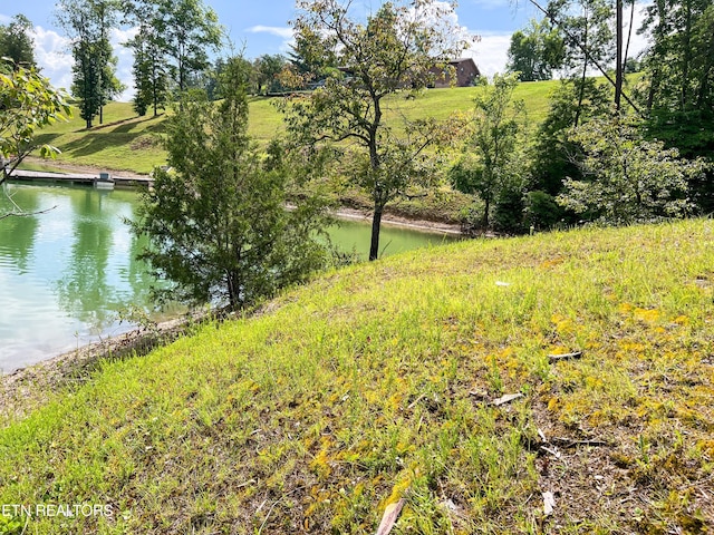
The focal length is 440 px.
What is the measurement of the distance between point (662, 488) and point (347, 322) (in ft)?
11.1

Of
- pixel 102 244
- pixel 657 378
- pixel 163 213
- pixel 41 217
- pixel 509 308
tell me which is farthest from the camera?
pixel 41 217

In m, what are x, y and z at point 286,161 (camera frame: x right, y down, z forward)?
(-1.60, -2.40, 9.97)

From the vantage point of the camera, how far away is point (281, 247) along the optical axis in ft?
30.5

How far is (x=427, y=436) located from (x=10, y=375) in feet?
26.1

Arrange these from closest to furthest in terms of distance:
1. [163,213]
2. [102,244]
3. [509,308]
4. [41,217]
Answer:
[509,308] < [163,213] < [102,244] < [41,217]

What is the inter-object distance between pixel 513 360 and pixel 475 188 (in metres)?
21.6

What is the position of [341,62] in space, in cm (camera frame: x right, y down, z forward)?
(-40, -549, 1186)

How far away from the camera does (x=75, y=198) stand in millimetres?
30172

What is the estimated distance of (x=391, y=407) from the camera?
3385 mm

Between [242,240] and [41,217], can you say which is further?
[41,217]

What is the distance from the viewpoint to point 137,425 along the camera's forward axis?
160 inches

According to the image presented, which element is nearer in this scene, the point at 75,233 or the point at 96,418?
the point at 96,418

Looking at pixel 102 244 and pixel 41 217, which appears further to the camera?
pixel 41 217

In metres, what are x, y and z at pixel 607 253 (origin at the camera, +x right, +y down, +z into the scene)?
(3.29, -0.18, 5.80)

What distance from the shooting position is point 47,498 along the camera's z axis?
3350mm

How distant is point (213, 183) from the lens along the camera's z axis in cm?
852

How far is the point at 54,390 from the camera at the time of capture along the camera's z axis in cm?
586

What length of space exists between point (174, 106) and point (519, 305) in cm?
774

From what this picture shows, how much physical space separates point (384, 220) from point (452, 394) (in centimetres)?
2610

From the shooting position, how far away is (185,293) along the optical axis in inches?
368

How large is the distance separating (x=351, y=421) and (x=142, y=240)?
1838 centimetres

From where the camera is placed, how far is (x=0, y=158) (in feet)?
9.98
